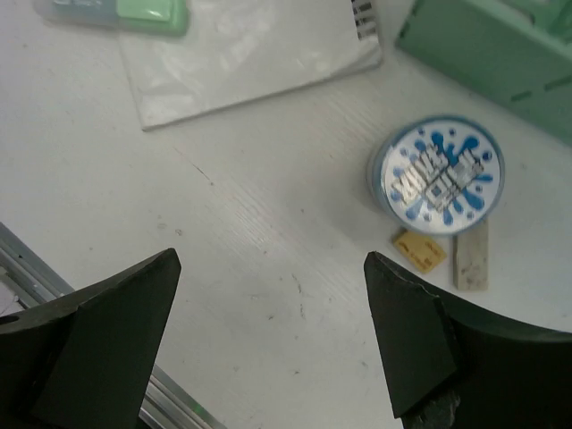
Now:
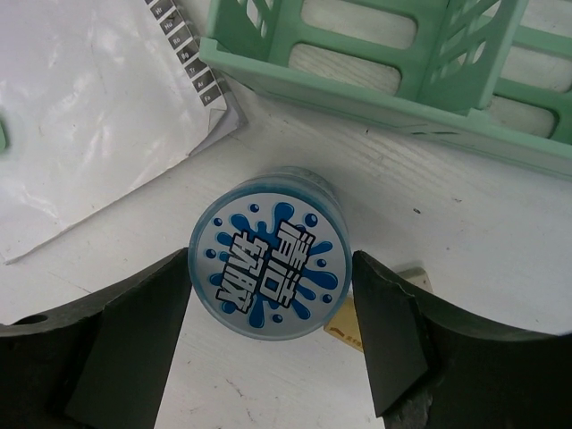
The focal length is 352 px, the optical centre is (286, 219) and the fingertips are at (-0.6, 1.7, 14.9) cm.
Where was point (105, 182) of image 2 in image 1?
[254, 79]
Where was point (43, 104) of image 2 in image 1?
[224, 6]
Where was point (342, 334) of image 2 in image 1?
[407, 250]
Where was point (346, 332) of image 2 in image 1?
[411, 248]
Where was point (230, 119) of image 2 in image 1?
[375, 55]
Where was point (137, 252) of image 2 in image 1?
[255, 147]
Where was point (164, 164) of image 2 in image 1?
[308, 76]
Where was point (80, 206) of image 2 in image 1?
[226, 95]
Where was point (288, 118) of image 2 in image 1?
[413, 70]
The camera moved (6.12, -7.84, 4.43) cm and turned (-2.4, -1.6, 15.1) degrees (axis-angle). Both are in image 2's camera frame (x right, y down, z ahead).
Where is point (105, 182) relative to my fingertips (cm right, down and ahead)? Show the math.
In image 1: (254, 79)
Lens distortion: small
Corrected for the turn = (254, 79) rotated by (2.4, 1.6, -15.1) degrees = (226, 74)
Shift in x = 226 - 105 = 121 px
Pixels from centre = 226 - 286 = -60 px
Depth = (focal length * move right - pixels from centre * move ahead) / shift = (352 * 6.12 - (-60) * 4.43) / 121 = (2154.24 - (-265.8)) / 121 = 2420.04 / 121 = 20.0 cm
Right of the camera = (x - centre x) * depth / focal length = (105 - 286) * 20.0 / 352 = -10.3 cm
Down from the camera = (y - centre y) * depth / focal length = (182 - 219) * 20.0 / 352 = -2.1 cm
From the fingertips = (right, down, depth) - fingertips = (-10.3, -2.1, 20.0) - (-0.6, 1.7, 14.9) = (-9.7, -3.8, 5.1) cm
Between the fingers? no
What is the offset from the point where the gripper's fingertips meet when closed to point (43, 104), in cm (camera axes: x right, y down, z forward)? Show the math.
In image 1: (224, 6)
Lens distortion: small
Corrected for the turn = (224, 6) rotated by (2.4, 1.6, -15.1) degrees = (176, 10)
Shift in x = 176 - 43 = 133 px
Pixels from centre = 176 - 286 = -110 px
Depth = (focal length * move right - pixels from centre * move ahead) / shift = (352 * 6.12 - (-110) * 4.43) / 133 = (2154.24 - (-487.3)) / 133 = 2641.54 / 133 = 19.9 cm
Right of the camera ≈ -14.0 cm
Down from the camera ≈ -6.6 cm
From the fingertips = (right, down, depth) - fingertips = (-14.0, -6.6, 19.9) - (-0.6, 1.7, 14.9) = (-13.4, -8.3, 5.0) cm
Between the fingers? no
